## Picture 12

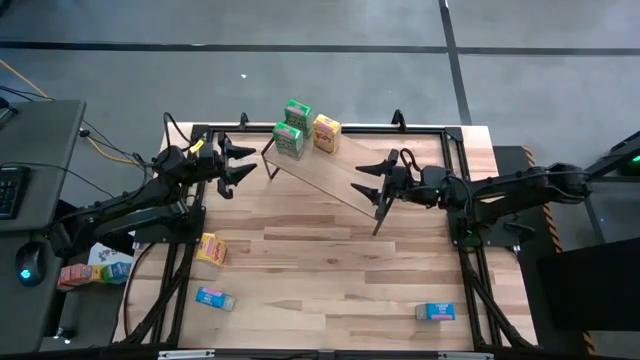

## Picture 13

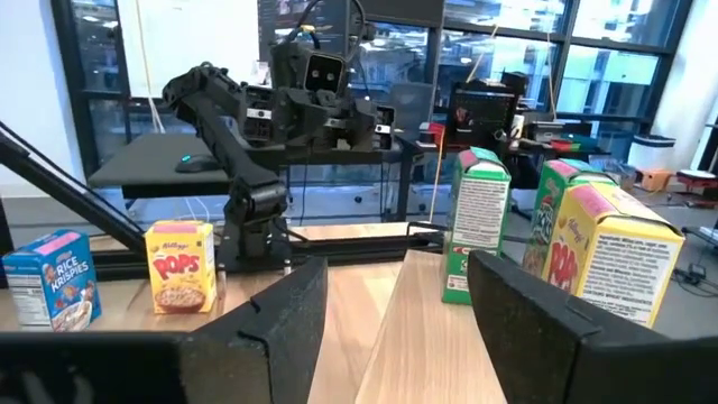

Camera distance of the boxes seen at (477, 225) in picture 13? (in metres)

0.29 m

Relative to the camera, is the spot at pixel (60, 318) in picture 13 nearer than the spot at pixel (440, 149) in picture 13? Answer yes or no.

yes

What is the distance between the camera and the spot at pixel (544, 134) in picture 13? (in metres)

2.94 m

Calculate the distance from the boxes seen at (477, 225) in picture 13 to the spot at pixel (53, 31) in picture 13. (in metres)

3.71 m

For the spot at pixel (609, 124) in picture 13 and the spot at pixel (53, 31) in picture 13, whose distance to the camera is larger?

the spot at pixel (609, 124) in picture 13

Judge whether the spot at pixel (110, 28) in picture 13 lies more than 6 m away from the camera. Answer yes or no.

no

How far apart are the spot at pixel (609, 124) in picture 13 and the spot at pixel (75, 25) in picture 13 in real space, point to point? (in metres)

5.44 m

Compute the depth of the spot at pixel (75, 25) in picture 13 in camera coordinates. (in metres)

2.78 m

